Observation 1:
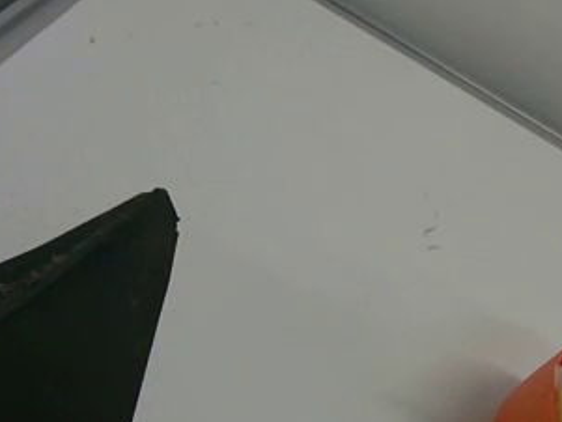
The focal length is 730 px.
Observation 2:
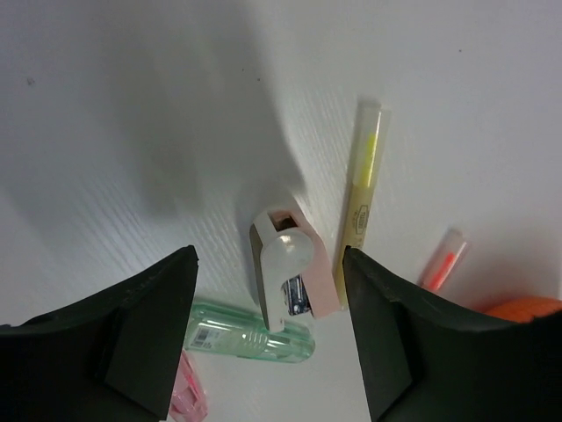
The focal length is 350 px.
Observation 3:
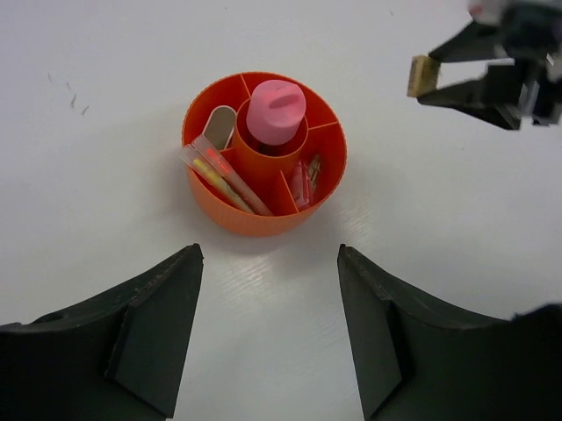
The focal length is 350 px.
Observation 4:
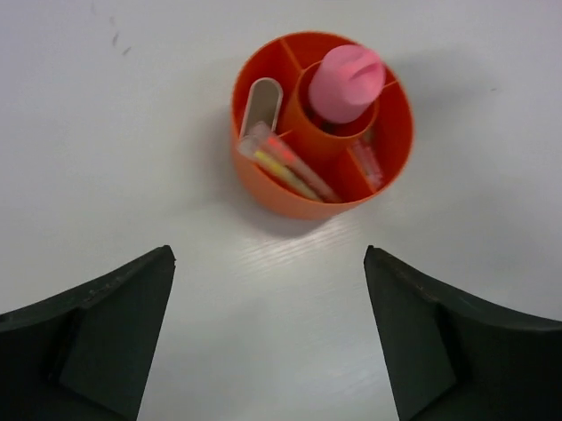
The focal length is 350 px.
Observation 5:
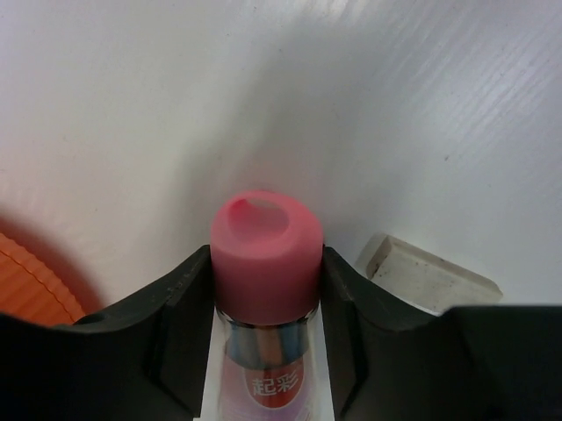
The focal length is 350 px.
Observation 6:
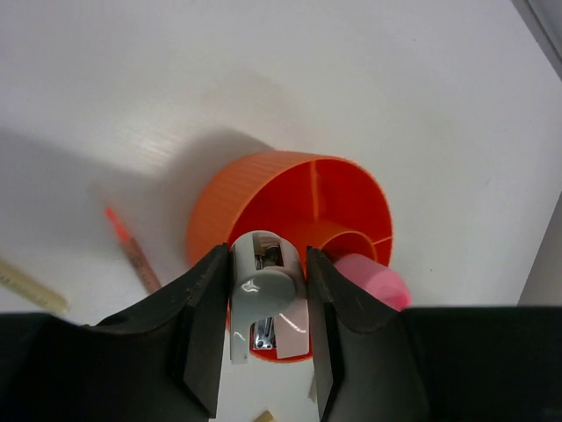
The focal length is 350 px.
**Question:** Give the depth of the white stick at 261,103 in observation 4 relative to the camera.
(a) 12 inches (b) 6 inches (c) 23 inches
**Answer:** a

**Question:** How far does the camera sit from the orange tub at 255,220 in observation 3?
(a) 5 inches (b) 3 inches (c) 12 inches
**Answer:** c

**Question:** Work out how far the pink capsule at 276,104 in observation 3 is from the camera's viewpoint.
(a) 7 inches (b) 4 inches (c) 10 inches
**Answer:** c

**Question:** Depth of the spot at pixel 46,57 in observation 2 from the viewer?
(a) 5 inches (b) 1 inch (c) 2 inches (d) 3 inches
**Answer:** a

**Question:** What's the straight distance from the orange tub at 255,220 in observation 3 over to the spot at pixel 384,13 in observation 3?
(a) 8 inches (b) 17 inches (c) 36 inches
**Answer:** b

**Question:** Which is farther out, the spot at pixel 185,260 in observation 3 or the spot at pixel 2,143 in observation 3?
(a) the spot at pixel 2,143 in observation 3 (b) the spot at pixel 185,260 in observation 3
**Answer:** a

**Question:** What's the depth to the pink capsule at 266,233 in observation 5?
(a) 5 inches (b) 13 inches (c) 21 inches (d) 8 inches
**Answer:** a

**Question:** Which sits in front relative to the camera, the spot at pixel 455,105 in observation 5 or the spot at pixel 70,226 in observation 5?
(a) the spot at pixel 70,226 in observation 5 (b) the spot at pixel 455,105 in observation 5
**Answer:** b

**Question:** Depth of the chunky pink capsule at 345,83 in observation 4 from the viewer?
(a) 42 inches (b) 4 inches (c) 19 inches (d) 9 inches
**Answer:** d

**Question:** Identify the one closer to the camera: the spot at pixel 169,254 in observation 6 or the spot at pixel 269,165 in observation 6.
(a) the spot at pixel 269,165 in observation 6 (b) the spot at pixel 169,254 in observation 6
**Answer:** a

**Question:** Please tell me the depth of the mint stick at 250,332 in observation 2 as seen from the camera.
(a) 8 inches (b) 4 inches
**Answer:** a

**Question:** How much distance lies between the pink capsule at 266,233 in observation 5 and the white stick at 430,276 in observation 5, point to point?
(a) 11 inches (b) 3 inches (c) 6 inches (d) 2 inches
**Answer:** b

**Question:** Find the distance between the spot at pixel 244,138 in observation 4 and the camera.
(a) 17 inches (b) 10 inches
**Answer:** b

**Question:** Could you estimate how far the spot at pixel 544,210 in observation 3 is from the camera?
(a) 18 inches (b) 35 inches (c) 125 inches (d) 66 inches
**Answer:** a

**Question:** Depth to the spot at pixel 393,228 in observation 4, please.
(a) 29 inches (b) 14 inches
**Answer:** b

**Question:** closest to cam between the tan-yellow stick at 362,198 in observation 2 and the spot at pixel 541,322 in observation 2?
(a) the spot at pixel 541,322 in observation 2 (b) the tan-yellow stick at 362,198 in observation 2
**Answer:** a

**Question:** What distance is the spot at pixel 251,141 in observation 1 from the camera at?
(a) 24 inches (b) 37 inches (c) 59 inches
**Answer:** a

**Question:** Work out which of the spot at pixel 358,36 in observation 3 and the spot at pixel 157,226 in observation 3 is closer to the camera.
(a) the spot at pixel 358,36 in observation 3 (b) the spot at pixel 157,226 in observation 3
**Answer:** b

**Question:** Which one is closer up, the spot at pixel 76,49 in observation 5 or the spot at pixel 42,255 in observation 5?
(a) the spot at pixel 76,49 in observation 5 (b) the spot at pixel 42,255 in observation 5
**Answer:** a

